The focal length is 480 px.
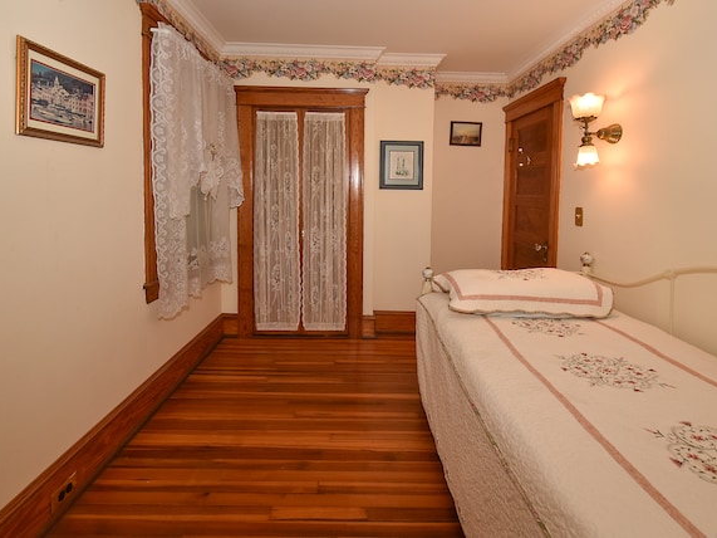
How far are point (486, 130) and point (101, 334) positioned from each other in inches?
150

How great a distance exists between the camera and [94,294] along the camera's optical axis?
2153 millimetres

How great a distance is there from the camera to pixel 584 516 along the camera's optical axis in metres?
0.93

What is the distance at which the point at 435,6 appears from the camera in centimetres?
310

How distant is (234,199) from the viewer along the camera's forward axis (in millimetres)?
4096

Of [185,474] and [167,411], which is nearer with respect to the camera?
[185,474]

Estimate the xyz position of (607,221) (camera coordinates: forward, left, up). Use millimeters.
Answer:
(2924, -1508, 286)

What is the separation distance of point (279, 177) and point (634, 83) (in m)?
2.69

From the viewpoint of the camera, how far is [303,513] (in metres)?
1.92

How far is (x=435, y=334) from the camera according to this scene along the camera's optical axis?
2477mm

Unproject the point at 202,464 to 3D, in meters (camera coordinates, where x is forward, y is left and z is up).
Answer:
(2.26, 0.73, -0.92)

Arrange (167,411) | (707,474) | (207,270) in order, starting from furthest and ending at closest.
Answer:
(207,270) > (167,411) > (707,474)

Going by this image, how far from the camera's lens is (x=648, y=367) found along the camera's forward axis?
171cm

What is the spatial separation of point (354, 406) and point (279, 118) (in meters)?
2.53

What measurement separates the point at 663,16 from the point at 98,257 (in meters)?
2.96

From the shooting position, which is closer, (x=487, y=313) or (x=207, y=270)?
(x=487, y=313)

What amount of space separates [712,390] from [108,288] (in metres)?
2.43

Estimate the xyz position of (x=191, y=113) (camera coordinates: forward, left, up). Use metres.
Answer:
(2.98, 1.03, 0.96)

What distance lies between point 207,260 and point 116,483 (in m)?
1.76

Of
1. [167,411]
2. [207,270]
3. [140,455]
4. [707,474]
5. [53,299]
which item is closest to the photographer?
[707,474]

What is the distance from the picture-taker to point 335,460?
2312mm

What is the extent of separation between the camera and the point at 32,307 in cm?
174

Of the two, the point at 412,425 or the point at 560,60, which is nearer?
the point at 412,425
